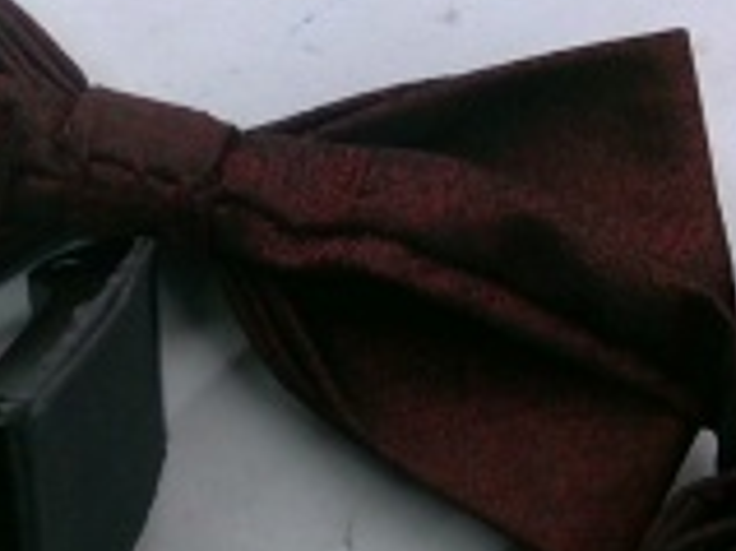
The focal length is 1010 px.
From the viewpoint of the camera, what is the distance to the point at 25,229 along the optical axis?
0.09 m

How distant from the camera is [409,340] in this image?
10.1 cm

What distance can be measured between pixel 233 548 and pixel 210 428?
0.01 m

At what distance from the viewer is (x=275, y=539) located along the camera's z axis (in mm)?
104

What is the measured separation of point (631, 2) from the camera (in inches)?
5.21

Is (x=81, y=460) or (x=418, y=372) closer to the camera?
(x=81, y=460)

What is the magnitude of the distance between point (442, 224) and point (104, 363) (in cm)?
3.2

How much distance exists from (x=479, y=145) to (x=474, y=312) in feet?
0.07

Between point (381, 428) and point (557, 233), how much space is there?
0.03 metres

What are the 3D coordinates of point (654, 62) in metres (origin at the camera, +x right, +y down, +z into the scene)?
(0.030, -0.022, 0.106)

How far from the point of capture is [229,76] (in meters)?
0.12

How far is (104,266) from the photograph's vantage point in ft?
0.30

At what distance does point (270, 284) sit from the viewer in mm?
95

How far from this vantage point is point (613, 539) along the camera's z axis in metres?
0.09

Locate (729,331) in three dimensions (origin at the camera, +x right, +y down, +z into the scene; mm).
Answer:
(32, 5, 89)

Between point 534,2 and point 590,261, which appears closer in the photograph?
point 590,261
